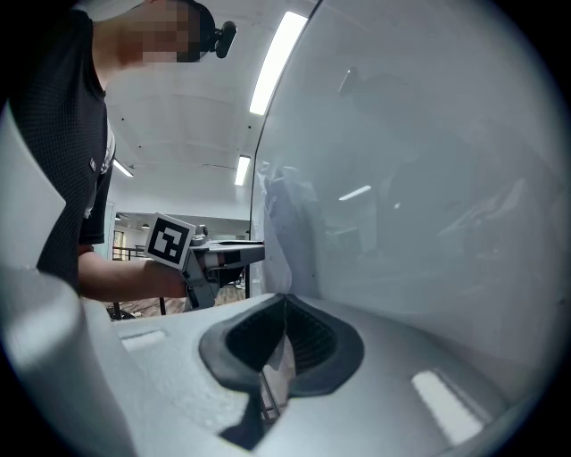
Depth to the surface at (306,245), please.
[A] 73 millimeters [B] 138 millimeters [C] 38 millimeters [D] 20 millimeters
[B]
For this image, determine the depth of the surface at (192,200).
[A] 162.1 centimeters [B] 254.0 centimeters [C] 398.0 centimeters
[C]
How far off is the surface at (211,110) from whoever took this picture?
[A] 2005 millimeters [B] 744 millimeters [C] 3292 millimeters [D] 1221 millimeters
[A]
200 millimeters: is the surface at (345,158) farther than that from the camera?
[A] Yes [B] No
[B]
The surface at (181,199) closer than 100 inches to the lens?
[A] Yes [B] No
[B]
